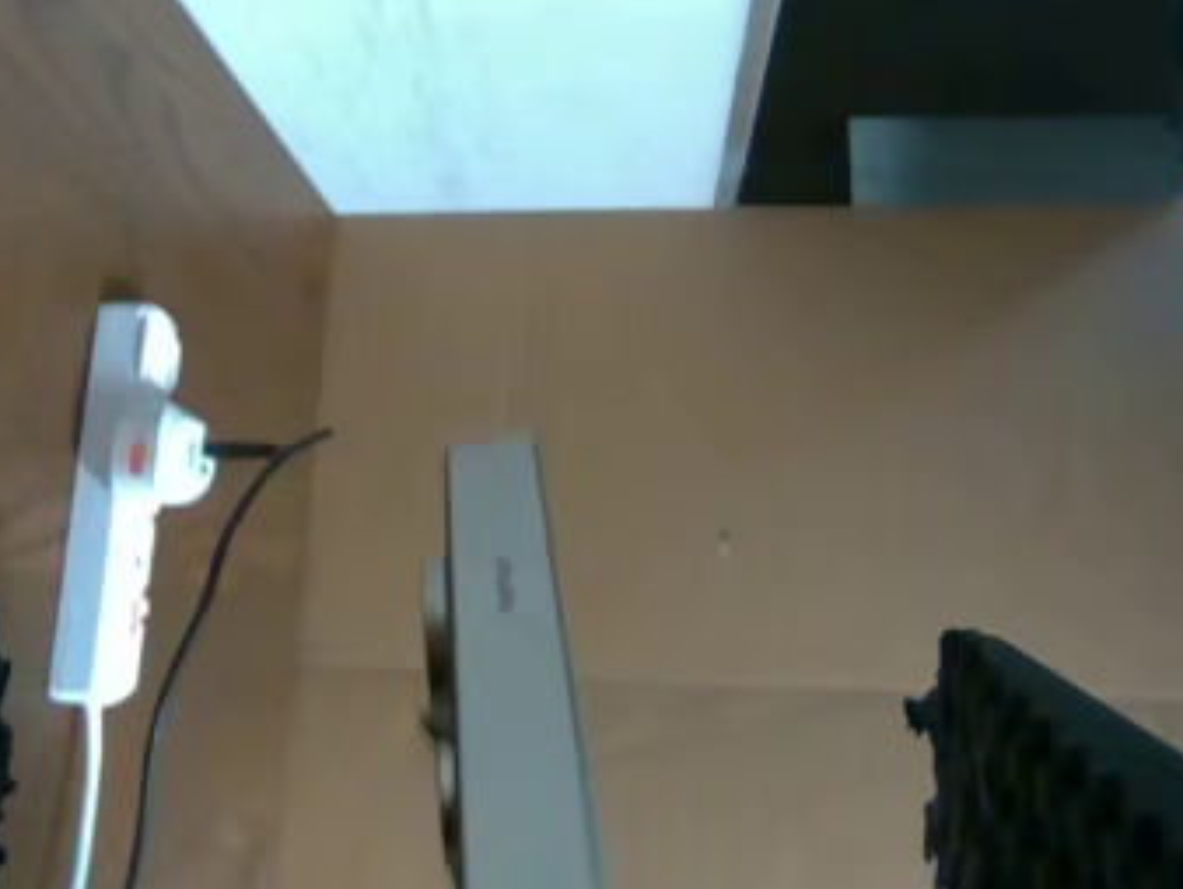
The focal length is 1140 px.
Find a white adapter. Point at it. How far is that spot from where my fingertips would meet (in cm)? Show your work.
Where the fingertips would meet: pixel (486, 694), depth ≈ 9.5 cm
White adapter: pixel (145, 463), depth ≈ 58.5 cm
Ahead = object depth − fingertip depth = 58.5 − 9.5 = 49.0 cm
Right of the fingertips ≈ -18.1 cm
Down from the fingertips ≈ 5.5 cm
Distance = √(ahead² + right² + down²) = √(49.0² + (-18.1)² + 5.5²) = 52.5 cm
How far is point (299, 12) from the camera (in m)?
0.744
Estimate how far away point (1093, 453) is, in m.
0.905
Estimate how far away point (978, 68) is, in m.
0.879
